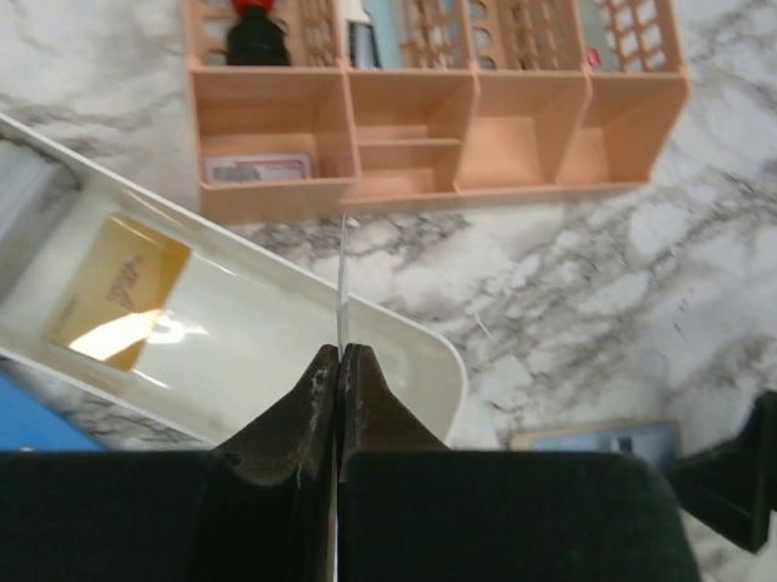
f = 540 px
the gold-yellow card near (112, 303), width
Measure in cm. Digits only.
5.4
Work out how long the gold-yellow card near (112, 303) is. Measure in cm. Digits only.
8.4
